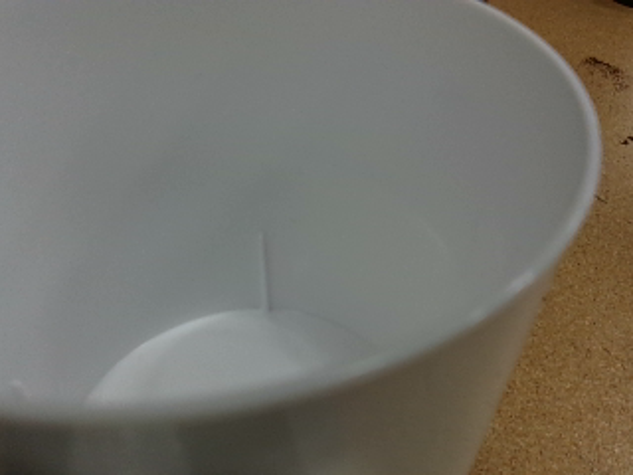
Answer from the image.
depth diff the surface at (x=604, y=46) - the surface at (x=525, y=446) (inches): 12.9
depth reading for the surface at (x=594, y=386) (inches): 12.6
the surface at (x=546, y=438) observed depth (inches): 11.7
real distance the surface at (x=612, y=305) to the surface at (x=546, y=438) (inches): 4.2
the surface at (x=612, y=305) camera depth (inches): 14.2
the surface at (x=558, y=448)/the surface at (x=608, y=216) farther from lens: surface at (x=608, y=216)
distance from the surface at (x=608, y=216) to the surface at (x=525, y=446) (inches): 7.9
